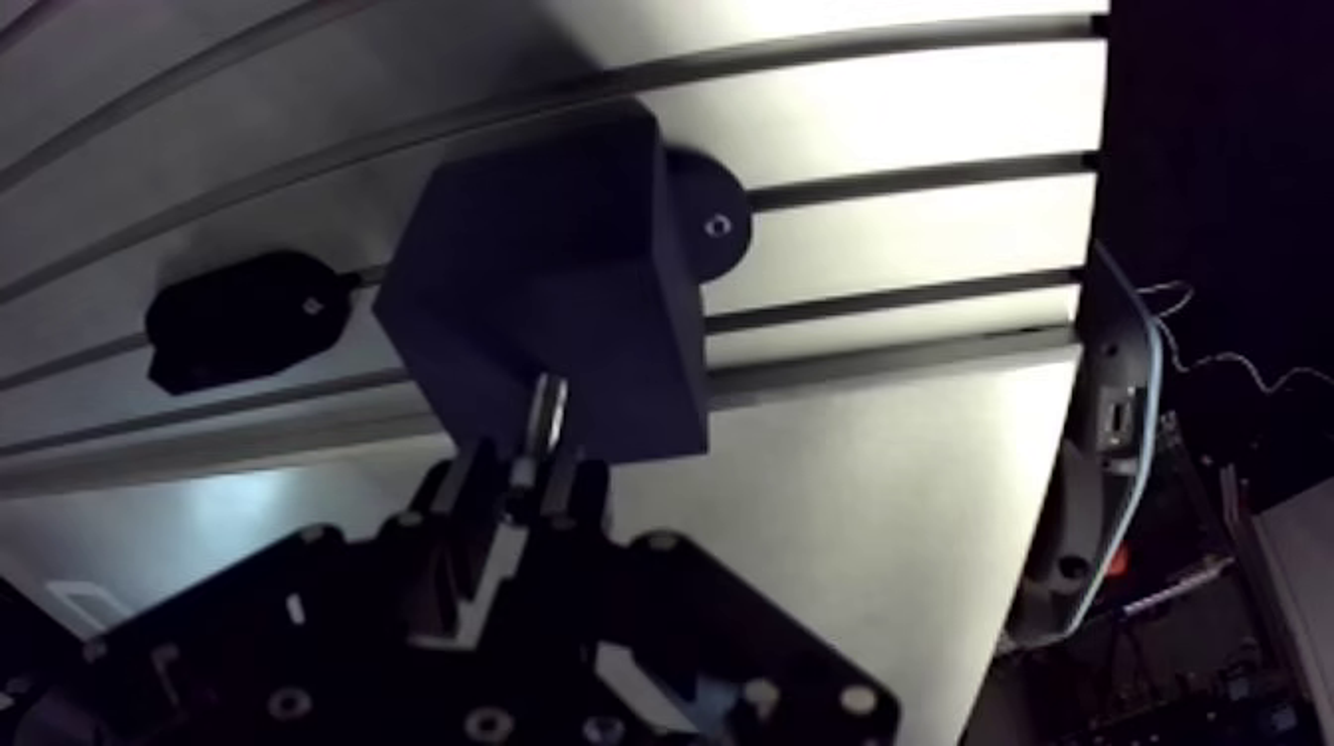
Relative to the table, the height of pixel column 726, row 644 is 165 millimetres.
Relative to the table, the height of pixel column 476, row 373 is 68 millimetres.
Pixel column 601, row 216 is 53 millimetres above the table.
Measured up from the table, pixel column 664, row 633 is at 156 millimetres.
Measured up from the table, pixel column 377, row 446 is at 0 millimetres.
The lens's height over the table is 218 millimetres.
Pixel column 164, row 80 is 0 millimetres above the table.
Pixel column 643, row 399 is 68 millimetres above the table.
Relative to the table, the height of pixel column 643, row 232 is 63 millimetres.
